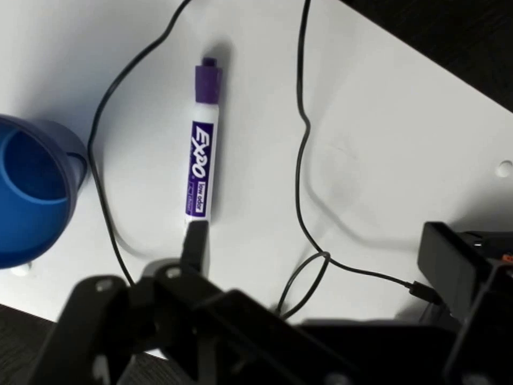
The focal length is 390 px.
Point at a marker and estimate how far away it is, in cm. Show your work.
Location: (208, 72)
Opposite edges: (190, 139), (216, 141)
Apparent size = sqrt((216 - 190)**2 + (141 - 139)**2) = 26 px
True size ~ 1.8 cm
Distance = focal length * true size / apparent size = 390 * 1.8 / 26 = 27.0 cm
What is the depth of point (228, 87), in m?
0.271
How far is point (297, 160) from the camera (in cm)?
28.6
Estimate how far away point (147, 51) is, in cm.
26.0
